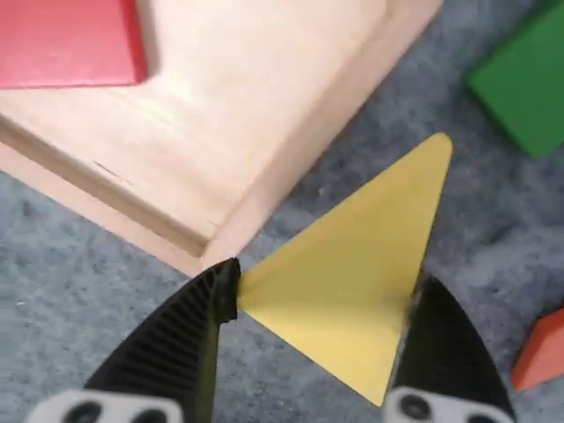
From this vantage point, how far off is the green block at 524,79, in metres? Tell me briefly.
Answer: Relative to the camera, the green block at 524,79 sits at a depth of 0.12 m.
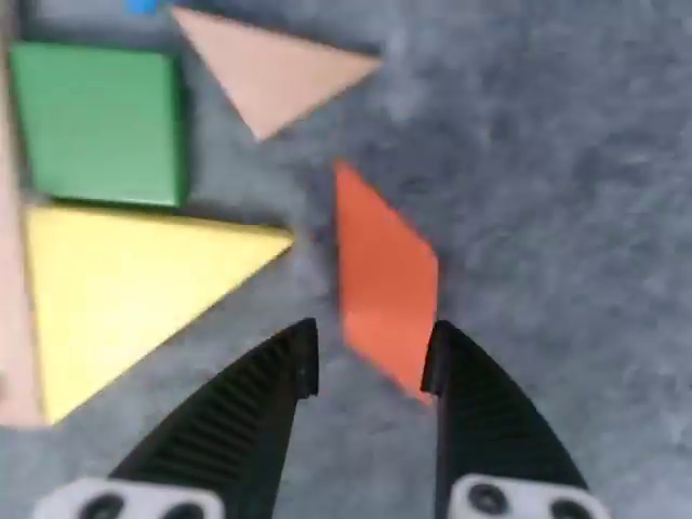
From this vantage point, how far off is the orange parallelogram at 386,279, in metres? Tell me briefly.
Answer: Relative to the camera, the orange parallelogram at 386,279 sits at a depth of 0.14 m.
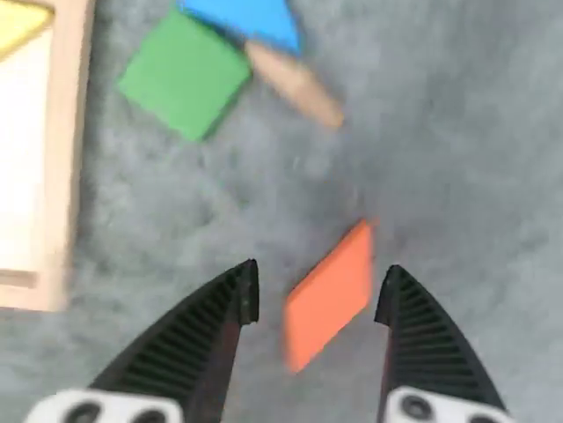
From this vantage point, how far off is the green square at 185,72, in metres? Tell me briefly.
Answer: Relative to the camera, the green square at 185,72 sits at a depth of 0.14 m.
